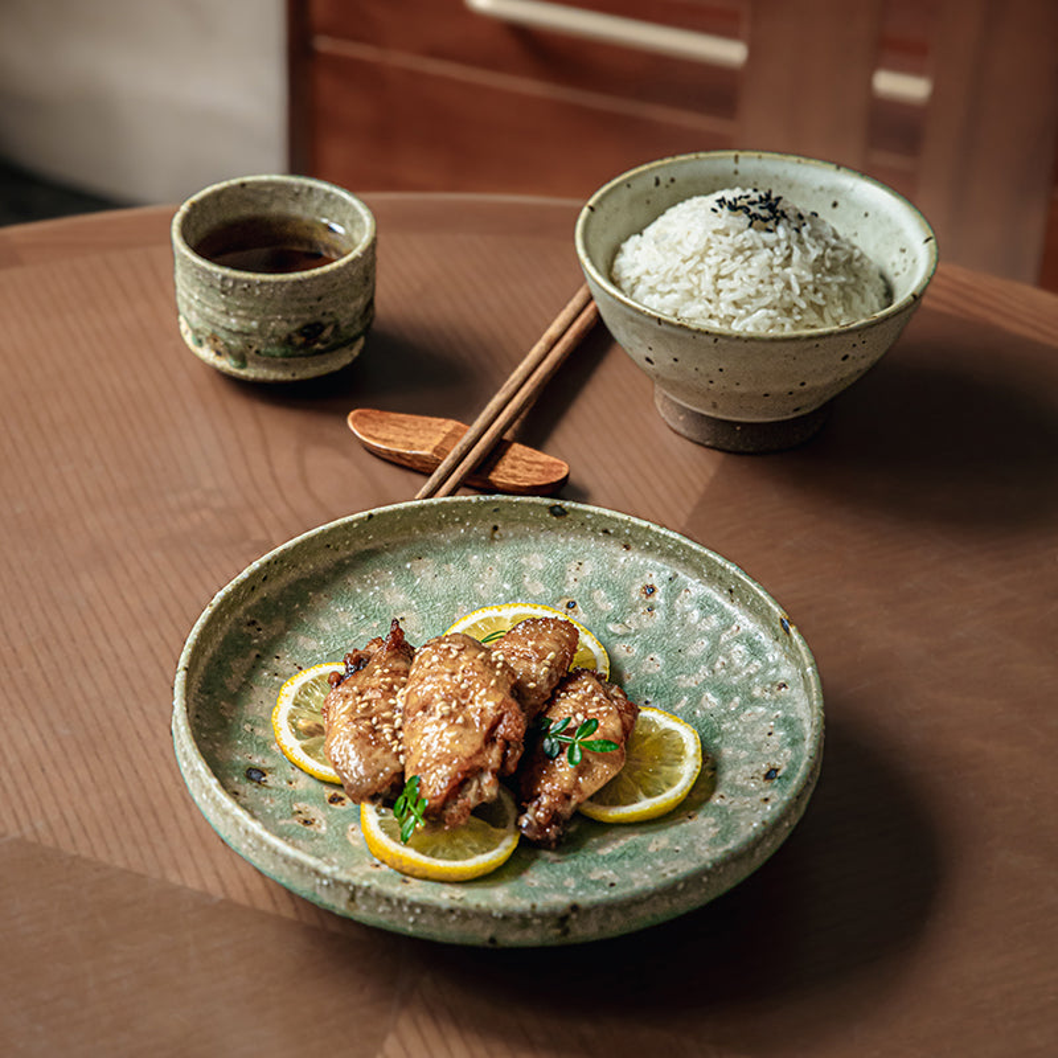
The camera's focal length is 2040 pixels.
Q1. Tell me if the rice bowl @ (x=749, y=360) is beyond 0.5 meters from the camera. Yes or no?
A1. Yes.

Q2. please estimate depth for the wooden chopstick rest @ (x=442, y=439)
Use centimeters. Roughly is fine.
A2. Approximately 80 centimeters.

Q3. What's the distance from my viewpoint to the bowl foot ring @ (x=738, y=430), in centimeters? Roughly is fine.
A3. Approximately 81 centimeters.

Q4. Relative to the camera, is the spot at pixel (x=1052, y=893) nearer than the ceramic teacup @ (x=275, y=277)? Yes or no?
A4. Yes.

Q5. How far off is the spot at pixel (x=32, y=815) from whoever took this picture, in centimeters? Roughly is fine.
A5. Approximately 66 centimeters.

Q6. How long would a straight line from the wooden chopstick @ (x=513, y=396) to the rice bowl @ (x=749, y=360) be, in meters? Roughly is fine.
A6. Approximately 0.10 meters.

